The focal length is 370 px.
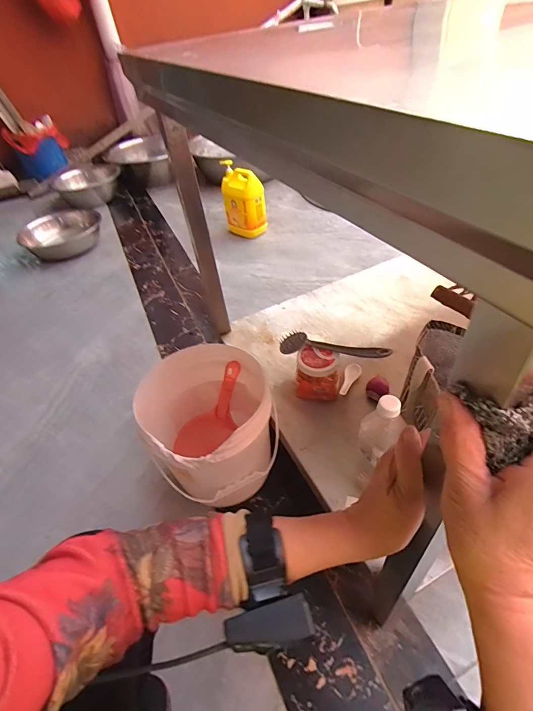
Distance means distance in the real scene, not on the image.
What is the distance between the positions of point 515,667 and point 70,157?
290.6 centimetres

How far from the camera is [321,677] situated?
0.597m

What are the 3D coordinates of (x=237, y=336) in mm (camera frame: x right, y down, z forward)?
(-78, -53, 999)

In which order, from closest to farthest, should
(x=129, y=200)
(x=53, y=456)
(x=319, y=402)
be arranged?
(x=319, y=402) < (x=53, y=456) < (x=129, y=200)

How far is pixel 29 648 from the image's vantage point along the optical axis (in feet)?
0.693

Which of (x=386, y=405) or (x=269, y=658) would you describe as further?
(x=269, y=658)

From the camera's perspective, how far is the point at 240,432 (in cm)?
63.6

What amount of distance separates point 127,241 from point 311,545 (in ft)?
5.747

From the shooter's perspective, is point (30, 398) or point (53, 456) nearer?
point (53, 456)

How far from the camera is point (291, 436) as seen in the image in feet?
2.477

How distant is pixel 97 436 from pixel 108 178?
166.5 cm

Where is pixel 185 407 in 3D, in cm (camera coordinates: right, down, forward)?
(-18.4, 11.8, 83.6)

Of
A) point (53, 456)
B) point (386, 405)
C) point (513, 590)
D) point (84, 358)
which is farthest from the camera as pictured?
point (84, 358)

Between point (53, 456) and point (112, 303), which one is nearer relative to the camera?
point (53, 456)

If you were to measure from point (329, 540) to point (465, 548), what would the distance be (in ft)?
0.402

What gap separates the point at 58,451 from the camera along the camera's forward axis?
99.3cm

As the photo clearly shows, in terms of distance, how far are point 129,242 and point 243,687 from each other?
5.552ft

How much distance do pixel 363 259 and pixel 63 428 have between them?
49.08 inches

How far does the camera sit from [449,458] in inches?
8.91

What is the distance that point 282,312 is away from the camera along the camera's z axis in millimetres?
1056

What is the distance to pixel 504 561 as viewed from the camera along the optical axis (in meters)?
0.207

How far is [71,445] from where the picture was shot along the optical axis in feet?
3.301

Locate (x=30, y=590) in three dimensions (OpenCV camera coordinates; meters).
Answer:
(-0.155, 0.153, 0.240)
